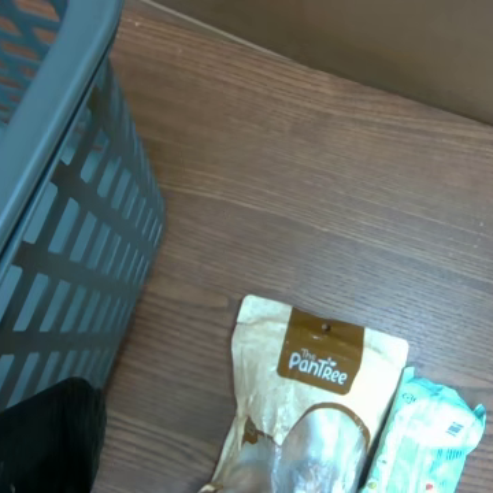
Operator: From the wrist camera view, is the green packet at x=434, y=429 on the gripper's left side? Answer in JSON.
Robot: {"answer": false}
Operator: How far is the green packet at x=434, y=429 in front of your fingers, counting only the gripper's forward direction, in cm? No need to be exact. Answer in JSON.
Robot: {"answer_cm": 20}
